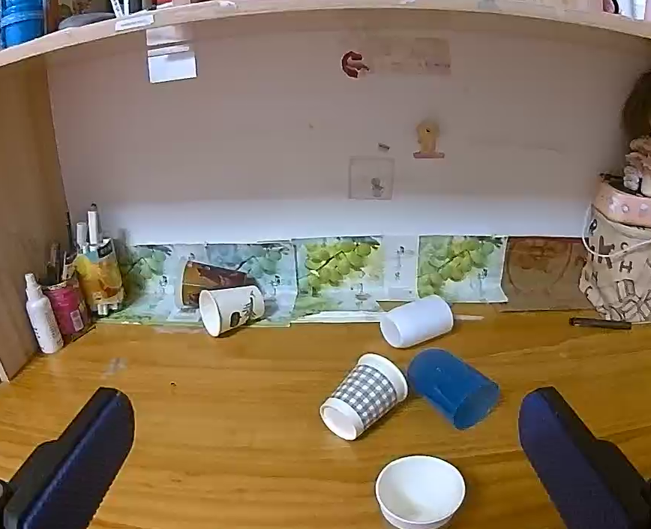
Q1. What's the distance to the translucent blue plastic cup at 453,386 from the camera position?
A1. about 48.0 centimetres

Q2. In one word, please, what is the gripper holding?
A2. Nothing

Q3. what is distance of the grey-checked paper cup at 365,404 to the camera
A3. about 47.1 centimetres

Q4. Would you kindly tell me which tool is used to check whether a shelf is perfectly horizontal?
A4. A spirit level

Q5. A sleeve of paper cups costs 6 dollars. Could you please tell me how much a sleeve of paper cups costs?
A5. 6 dollars

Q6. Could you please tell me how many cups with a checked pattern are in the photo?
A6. There is one cup with a checked pattern.

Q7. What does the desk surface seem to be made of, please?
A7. Wood

